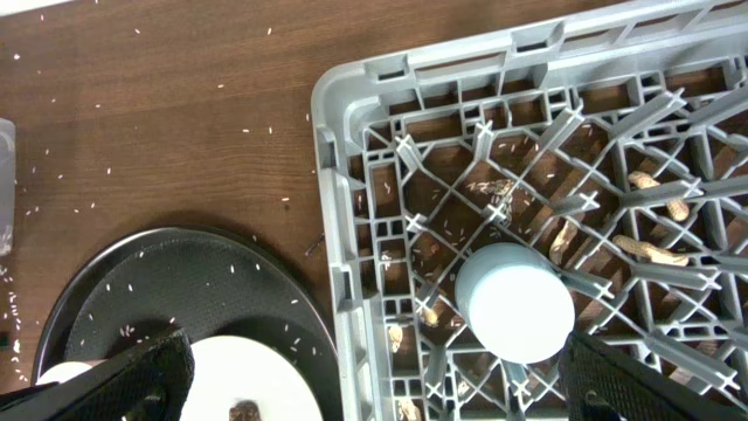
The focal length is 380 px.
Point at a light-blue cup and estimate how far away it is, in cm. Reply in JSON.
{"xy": [516, 305], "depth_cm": 21.2}
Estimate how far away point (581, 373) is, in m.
0.086
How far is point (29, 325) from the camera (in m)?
0.437
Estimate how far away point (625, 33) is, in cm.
23.6
